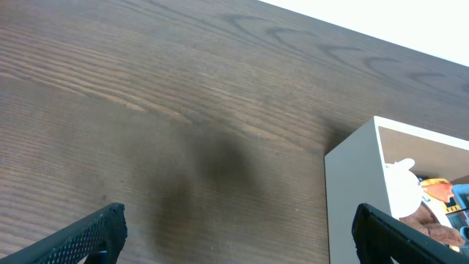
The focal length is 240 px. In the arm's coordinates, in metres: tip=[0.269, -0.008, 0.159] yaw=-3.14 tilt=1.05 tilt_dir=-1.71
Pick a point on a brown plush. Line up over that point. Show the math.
Brown plush: pixel (422, 221)
Spot straight below the gripper: (194, 258)
Error right in the picture ≈ 0.215 m
Error up in the picture ≈ 0.032 m
Picture right, in the arm's axes = (cos(yaw), sin(yaw)) = (cos(-3.14), sin(-3.14)) = (-1.000, -0.002)
Picture up, in the arm's axes = (-sin(yaw), cos(yaw)) = (0.002, -1.000)
Move = error right × picture right + error up × picture up = 0.215 × (-1.000, -0.002) + 0.032 × (0.002, -1.000) = (-0.215, -0.032) m
Target = tip + move = (0.269, -0.008) + (-0.215, -0.032) = (0.054, -0.040) m
Distance to move = √((-0.215)² + (-0.032)²) = 0.217 m
Lined up already (within 0.02 m)? 0.217 ≥ 0.02, so no
